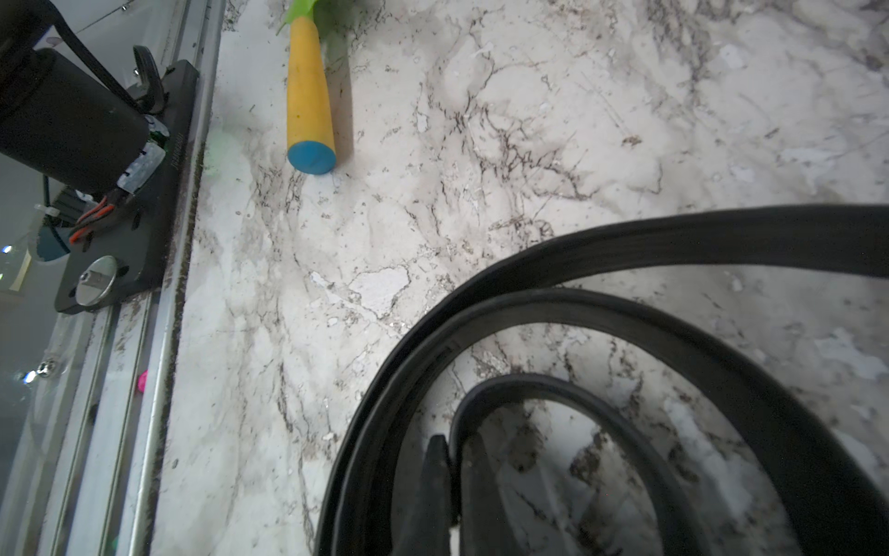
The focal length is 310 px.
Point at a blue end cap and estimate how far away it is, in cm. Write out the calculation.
Location: (310, 155)
Edge pixels: (288, 157), (335, 157)
Size in the image = 335 - 288 = 47 px
Real size ≈ 2.5 cm
Depth = focal length · real size / size in the image = 310 · 2.5 / 47 = 16.5 cm
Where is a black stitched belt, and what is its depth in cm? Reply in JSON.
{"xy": [760, 415], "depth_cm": 9.3}
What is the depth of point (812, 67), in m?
0.13
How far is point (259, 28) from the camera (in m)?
0.27
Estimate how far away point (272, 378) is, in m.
0.15
